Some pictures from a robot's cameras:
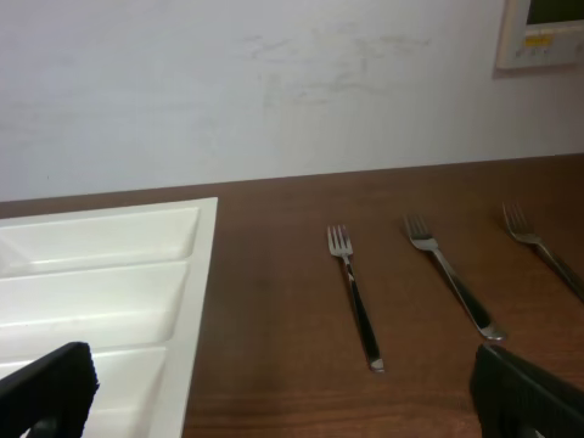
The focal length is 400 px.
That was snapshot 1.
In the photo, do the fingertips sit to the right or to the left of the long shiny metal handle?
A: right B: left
B: left
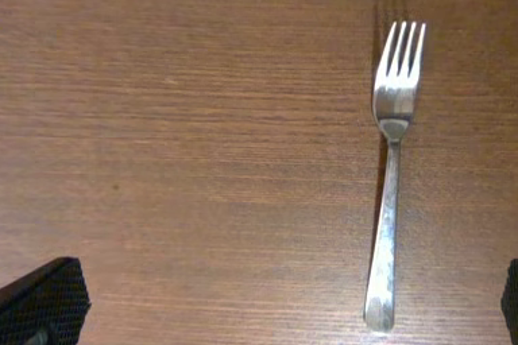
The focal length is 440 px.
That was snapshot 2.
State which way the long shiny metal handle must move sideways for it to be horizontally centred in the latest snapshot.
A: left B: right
A: left
